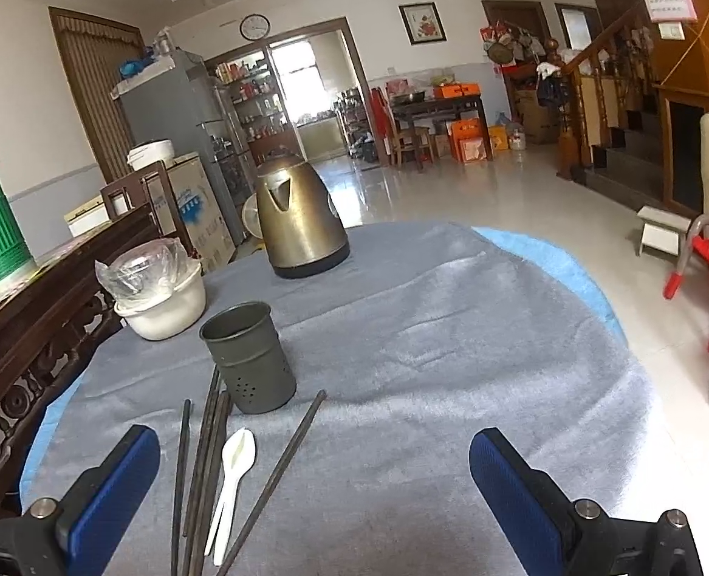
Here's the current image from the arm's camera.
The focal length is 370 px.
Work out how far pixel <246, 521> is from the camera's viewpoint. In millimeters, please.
Roughly 265mm.

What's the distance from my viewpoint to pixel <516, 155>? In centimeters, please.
Roughly 379.5cm.

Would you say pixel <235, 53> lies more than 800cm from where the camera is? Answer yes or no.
No.

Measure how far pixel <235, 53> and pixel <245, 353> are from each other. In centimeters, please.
Roughly 471.8cm.

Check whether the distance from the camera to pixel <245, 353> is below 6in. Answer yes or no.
No.

